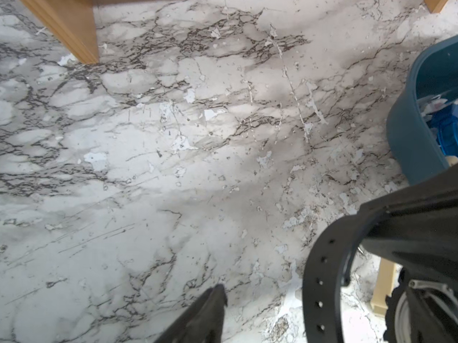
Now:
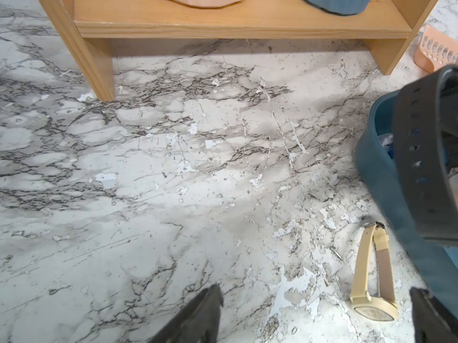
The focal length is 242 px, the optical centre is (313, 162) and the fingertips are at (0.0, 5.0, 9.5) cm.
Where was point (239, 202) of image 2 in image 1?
[244, 186]
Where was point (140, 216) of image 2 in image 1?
[135, 203]
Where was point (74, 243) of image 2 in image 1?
[67, 232]
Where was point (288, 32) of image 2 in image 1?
out of view
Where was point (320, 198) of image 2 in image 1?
[341, 180]
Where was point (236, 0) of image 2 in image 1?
out of view
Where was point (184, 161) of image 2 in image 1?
[180, 136]
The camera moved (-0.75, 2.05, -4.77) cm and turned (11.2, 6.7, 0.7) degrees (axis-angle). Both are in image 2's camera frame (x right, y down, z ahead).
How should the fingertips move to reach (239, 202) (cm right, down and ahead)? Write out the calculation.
Match in image 1: (244, 186)
Lens distortion: small
Corrected for the turn = (244, 186) rotated by (-11.2, -6.7, -0.7) degrees = (209, 239)
Parallax in y = 239 − 202 = 37 px
Pixels from centre = 239 − 162 = 77 px
Depth = (focal length × move down − pixels from centre × move ahead) / parallax = (242 × 2.05 − 77 × (-4.77)) / 37 = (496.1 − (-367.29)) / 37 = 863.39 / 37 = 23.3 cm
Right of the camera ≈ -7.2 cm
Down from the camera ≈ 3.6 cm
From the fingertips = (right, down, depth) − fingertips = (-7.2, 3.6, 23.3) − (0.0, 5.0, 9.5) = (-7.2, -1.4, 13.8) cm
Between the fingers? no
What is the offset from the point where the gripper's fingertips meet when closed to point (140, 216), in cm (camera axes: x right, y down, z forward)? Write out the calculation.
Match in image 1: (135, 203)
Lens distortion: small
Corrected for the turn = (135, 203) rotated by (-11.2, -6.7, -0.7) degrees = (75, 264)
Parallax in x = 75 − 140 = -65 px
Pixels from centre = 75 − 313 = -238 px
Depth = (focal length × move right − pixels from centre × move ahead) / parallax = (242 × (-0.75) − (-238) × (-4.77)) / (-65) = (-181.5 − 1135.26) / (-65) = -1316.76 / (-65) = 20.3 cm
Right of the camera ≈ -14.5 cm
Down from the camera ≈ 4.3 cm
From the fingertips = (right, down, depth) − fingertips = (-14.5, 4.3, 20.3) − (0.0, 5.0, 9.5) = (-14.5, -0.7, 10.8) cm
Between the fingers? no
